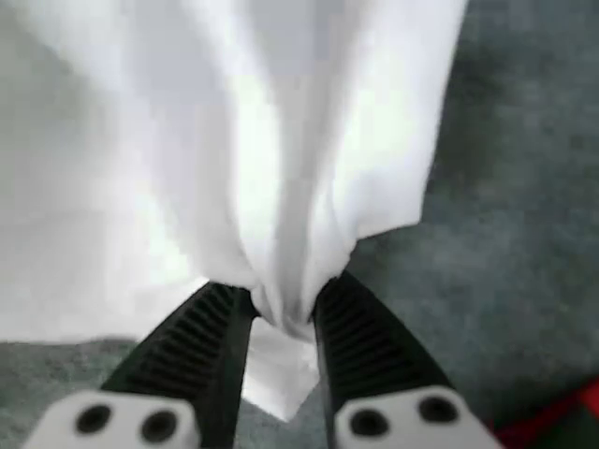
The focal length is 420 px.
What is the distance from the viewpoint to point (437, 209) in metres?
0.149

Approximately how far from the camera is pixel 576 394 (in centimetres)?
18.4

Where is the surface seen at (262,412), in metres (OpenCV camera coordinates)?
(-0.015, 0.093, 0.203)

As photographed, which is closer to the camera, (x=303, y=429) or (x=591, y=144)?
(x=591, y=144)

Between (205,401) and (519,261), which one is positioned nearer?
(205,401)

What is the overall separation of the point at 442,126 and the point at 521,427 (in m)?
0.150

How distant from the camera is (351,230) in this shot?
0.141 metres

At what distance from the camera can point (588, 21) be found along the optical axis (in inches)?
4.72

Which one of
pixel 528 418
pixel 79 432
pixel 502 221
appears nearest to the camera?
pixel 79 432

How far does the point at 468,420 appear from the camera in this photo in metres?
0.072

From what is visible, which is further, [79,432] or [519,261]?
[519,261]

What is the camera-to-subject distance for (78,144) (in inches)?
5.74

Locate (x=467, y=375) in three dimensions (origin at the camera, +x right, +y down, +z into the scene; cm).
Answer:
(7.5, 6.8, 18.4)

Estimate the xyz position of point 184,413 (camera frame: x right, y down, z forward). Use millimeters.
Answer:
(-19, 34, 73)

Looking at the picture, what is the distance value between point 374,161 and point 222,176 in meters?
0.050

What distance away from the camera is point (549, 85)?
0.421 ft

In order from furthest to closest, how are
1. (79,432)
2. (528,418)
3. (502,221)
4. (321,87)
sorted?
(528,418)
(502,221)
(321,87)
(79,432)

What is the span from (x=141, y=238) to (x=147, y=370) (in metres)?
0.077

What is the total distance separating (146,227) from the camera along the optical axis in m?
0.153

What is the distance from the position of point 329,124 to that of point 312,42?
0.94 inches

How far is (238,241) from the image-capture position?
0.466ft

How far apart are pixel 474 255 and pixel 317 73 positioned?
0.288 ft

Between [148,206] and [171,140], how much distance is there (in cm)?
2.6
